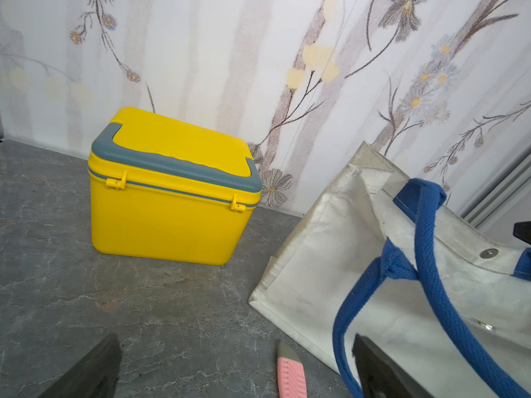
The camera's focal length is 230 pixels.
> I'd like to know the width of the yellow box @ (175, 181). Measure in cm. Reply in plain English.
The breadth of the yellow box @ (175, 181) is about 20.4 centimetres.
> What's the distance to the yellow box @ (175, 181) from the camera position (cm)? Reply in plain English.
The camera sees the yellow box @ (175, 181) at a depth of 27.7 centimetres.
